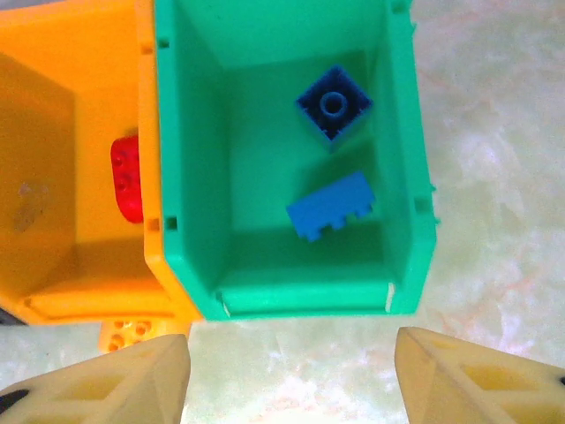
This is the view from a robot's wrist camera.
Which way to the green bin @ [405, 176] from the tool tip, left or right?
right
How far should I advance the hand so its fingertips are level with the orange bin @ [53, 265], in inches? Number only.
4.9
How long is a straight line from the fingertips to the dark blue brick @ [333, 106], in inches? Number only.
5.6
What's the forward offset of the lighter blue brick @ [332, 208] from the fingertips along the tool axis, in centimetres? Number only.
10.7
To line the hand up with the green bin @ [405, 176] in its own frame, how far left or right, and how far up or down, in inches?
right 2.0 and up 1.0
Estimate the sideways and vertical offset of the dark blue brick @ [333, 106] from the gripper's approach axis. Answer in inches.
right 1.0 and up 1.8
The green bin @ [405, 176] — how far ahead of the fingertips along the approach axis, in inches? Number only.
2.8
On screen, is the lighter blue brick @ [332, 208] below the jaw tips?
No
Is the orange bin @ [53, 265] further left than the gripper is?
Yes
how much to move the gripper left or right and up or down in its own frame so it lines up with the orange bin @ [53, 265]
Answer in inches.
left 6.3 and down 2.2
